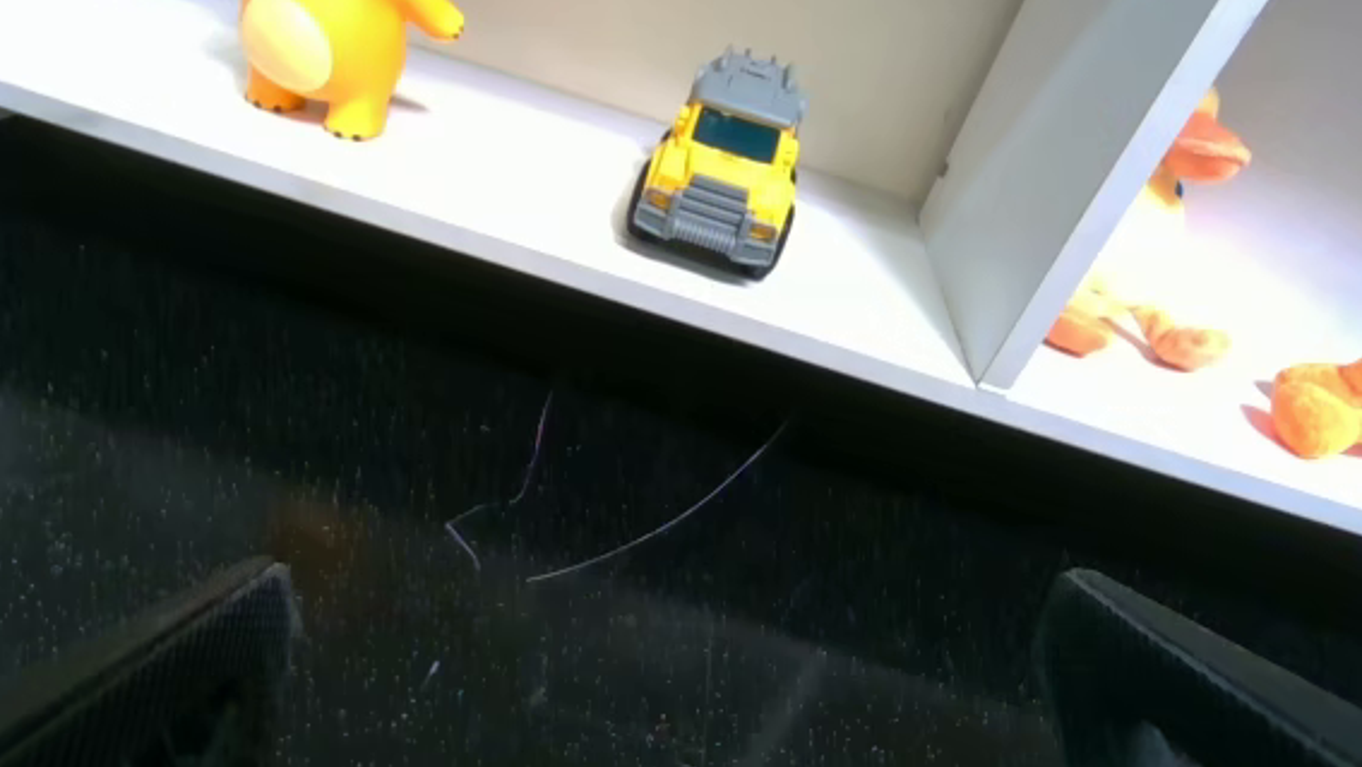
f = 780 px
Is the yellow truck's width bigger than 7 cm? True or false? false
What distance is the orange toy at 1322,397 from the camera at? 31.6 cm
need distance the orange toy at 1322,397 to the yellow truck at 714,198 26.5 cm
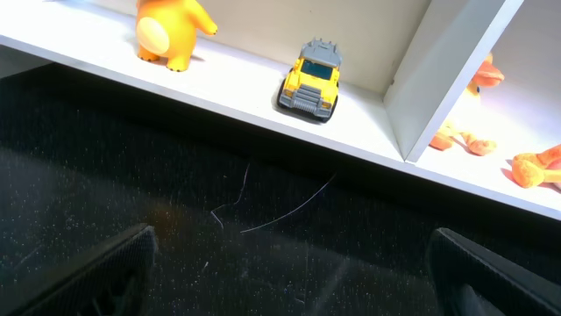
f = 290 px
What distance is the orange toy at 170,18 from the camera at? 30.3 cm
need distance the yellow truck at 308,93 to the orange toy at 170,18 16.9 cm
